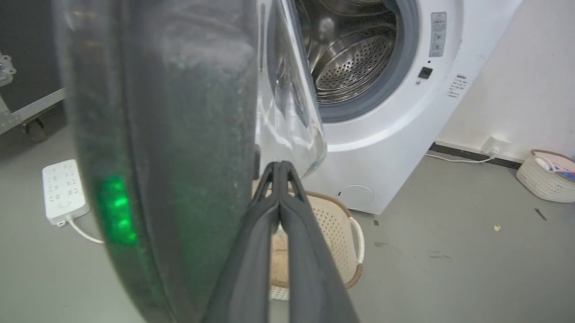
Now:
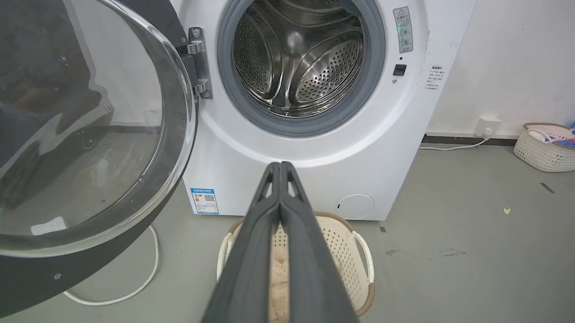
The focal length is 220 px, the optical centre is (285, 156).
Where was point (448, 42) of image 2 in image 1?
[477, 54]
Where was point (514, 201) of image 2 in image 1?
[506, 221]
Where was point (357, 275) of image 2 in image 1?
[347, 256]
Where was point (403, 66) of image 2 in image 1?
[429, 70]
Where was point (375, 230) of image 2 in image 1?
[368, 222]
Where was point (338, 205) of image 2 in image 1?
[339, 193]
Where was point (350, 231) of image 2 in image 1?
[347, 217]
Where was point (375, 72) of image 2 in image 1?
[402, 70]
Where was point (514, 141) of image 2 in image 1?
[518, 164]
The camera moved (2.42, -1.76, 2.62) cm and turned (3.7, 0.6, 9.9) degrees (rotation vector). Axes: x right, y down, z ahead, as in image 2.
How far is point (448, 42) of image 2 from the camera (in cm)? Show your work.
In image 1: (477, 54)
Lens distortion: too large to triangulate
Depth by eye ~ 39.0 cm
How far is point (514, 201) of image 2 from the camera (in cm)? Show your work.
In image 1: (506, 221)
Lens distortion: too large to triangulate
Depth by eye ~ 79.0 cm
